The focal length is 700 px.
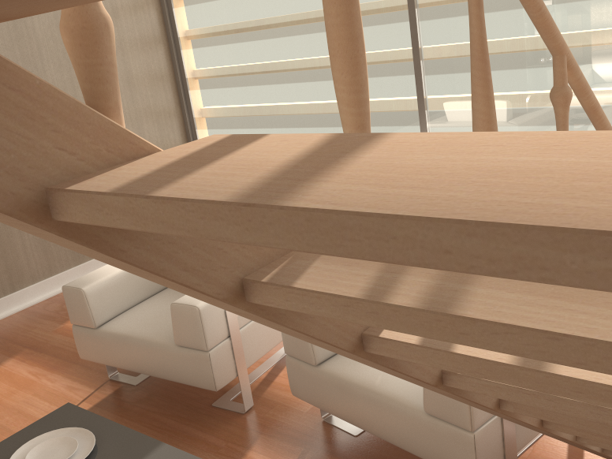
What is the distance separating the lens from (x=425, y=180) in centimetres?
44

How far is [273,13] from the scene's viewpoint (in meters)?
4.81

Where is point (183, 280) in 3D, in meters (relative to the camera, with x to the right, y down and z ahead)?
(-0.13, 0.05, 0.74)

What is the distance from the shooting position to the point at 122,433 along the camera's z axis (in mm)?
2502

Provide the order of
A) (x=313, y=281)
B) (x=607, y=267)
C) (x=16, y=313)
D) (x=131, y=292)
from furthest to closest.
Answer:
(x=16, y=313), (x=131, y=292), (x=313, y=281), (x=607, y=267)

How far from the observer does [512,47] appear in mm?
3842

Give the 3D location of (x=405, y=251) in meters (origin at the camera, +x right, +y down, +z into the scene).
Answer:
(0.05, 0.01, 0.38)

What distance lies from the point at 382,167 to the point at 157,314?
2.88 metres

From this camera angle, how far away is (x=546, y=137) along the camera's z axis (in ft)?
1.66

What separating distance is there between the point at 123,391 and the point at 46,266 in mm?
1790

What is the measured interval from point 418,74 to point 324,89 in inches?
29.7

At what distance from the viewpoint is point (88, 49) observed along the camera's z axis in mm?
651

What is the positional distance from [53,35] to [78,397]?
103 inches

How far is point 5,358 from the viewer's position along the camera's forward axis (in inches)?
157

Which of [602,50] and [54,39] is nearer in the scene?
[602,50]

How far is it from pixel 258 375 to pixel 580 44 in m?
2.35

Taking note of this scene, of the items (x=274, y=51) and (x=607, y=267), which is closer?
(x=607, y=267)

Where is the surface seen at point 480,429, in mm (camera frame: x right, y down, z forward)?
(522, 597, 2108)

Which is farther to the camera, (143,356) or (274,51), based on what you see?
(274,51)

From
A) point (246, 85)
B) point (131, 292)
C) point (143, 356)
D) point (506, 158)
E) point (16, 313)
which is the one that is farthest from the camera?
point (246, 85)

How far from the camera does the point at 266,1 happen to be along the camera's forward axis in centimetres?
482

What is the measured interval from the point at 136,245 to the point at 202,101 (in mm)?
5002

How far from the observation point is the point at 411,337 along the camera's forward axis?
975 millimetres
